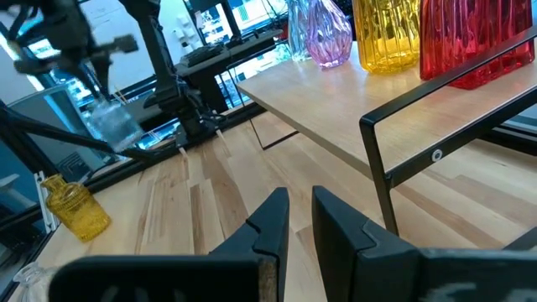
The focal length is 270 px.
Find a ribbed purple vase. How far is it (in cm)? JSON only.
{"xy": [329, 39], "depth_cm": 34.9}
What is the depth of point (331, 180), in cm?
40.0
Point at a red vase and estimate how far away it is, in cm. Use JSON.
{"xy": [466, 25], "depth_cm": 18.7}
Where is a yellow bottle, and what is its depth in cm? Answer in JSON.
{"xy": [387, 18], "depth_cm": 24.3}
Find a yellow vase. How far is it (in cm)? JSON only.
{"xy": [71, 202], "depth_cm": 48.0}
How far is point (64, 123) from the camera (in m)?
1.634
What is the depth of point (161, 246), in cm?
41.0
